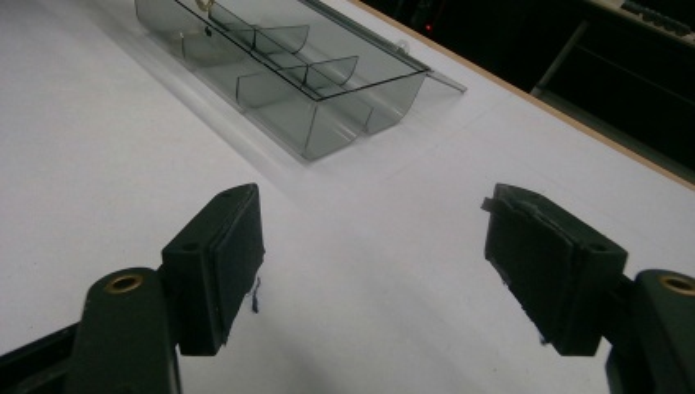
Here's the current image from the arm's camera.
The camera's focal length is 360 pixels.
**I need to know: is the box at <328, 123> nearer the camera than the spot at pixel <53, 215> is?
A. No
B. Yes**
A. No

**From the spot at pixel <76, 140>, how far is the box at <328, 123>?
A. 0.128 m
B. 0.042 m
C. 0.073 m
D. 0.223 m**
A. 0.128 m

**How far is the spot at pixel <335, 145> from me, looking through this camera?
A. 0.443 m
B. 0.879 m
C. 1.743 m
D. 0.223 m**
D. 0.223 m

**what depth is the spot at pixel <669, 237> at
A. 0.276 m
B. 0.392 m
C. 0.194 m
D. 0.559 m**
A. 0.276 m

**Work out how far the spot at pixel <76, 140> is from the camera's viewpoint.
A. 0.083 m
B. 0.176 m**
B. 0.176 m

